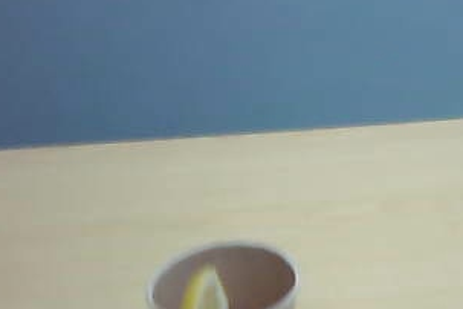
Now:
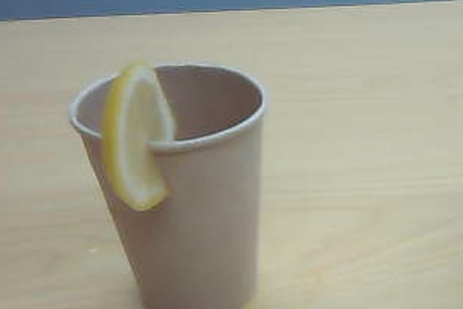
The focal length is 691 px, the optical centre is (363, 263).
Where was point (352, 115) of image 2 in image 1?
[368, 242]
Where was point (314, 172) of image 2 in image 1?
[335, 300]
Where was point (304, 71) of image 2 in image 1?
[328, 196]
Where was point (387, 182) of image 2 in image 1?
out of view
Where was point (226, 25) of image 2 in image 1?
[259, 148]
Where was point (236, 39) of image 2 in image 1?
[268, 163]
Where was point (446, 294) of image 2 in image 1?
out of view
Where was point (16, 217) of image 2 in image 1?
out of view
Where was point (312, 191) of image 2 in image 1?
out of view
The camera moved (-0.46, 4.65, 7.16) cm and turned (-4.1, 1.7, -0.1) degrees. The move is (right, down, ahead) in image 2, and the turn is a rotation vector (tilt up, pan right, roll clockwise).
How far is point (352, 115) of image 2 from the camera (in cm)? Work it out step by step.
Match in image 1: (368, 242)
Lens distortion: small
Without the rotation = (368, 242) rotated by (4.1, -1.7, 0.1) degrees = (348, 192)
Disparity in y = 192 - 115 = 77 px
Pixels from centre = 192 - 263 = -71 px
Depth = (focal length × move down - pixels from centre × move ahead) / disparity = (691 × 4.65 - (-71) × 7.16) / 77 = (3213.15 - (-508.36)) / 77 = 3721.51 / 77 = 48.3 cm
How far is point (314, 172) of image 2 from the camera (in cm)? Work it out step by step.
Match in image 1: (335, 300)
Lens distortion: small
Without the rotation = (335, 300) rotated by (4.1, -1.7, 0.1) degrees = (314, 250)
Disparity in y = 250 - 172 = 78 px
Pixels from centre = 250 - 263 = -13 px
Depth = (focal length × move down - pixels from centre × move ahead) / disparity = (691 × 4.65 - (-13) × 7.16) / 78 = (3213.15 - (-93.08)) / 78 = 3306.23 / 78 = 42.4 cm
